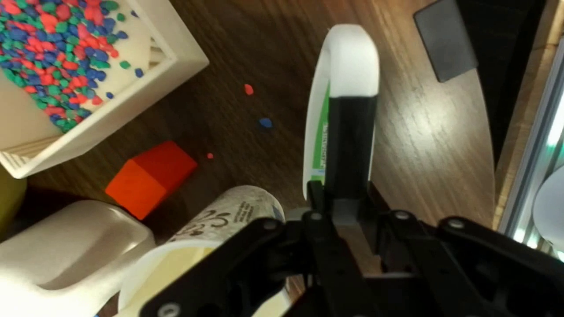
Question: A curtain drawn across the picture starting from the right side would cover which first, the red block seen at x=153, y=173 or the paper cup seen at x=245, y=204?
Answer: the paper cup

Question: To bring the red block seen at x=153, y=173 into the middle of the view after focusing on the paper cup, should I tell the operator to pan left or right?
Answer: left

